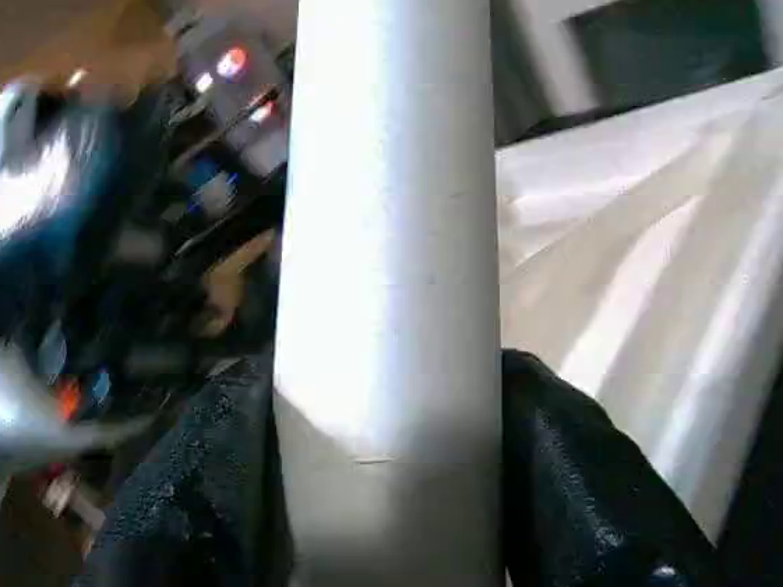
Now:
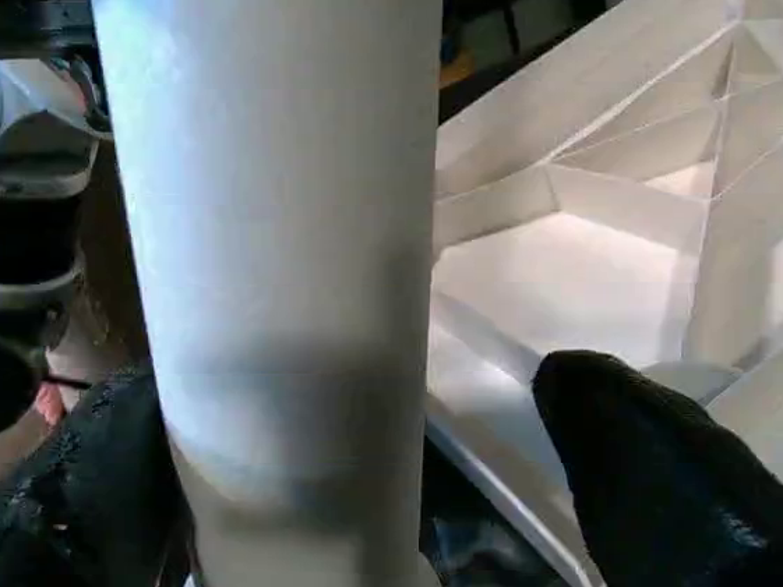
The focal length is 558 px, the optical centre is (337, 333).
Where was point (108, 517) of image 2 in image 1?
on the gripper
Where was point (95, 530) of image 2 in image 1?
on the gripper
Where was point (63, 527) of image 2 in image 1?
on the gripper
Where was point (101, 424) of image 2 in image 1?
on the gripper
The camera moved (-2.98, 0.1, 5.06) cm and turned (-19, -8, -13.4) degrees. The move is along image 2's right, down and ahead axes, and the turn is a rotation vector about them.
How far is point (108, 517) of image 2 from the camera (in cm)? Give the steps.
Match in image 1: it moves with the camera, so can't triangulate
Depth ≈ 6.2 cm
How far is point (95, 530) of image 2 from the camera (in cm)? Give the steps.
Match in image 1: it moves with the camera, so can't triangulate
Depth ≈ 6.0 cm
